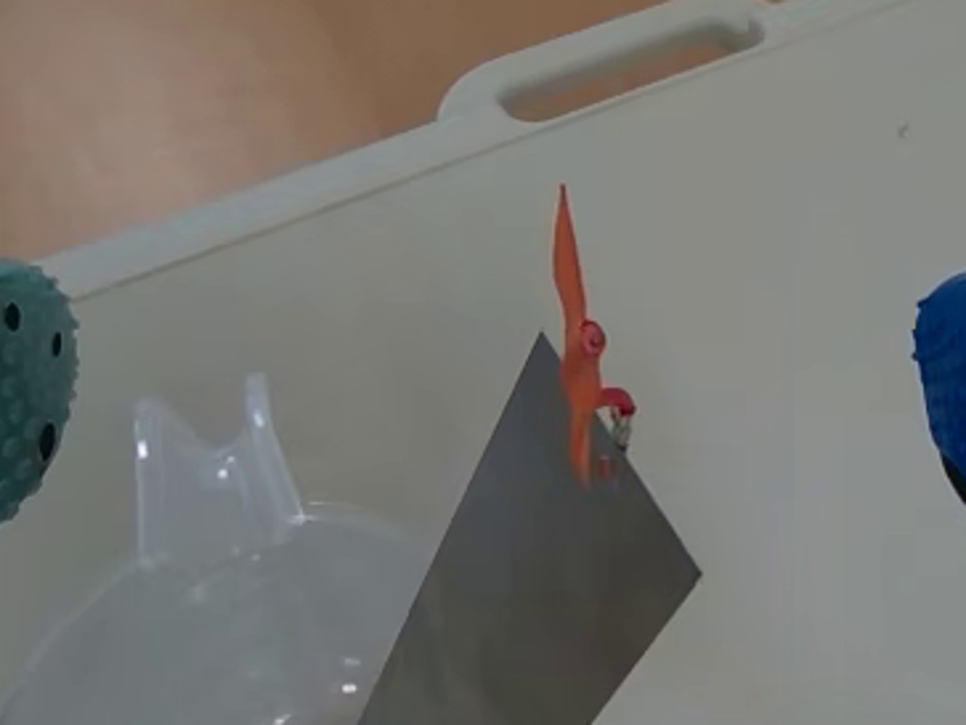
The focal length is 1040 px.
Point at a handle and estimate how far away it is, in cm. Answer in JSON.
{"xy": [725, 19], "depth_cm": 38.8}
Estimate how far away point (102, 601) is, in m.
0.181
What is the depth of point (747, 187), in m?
0.339
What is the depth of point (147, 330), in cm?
30.0
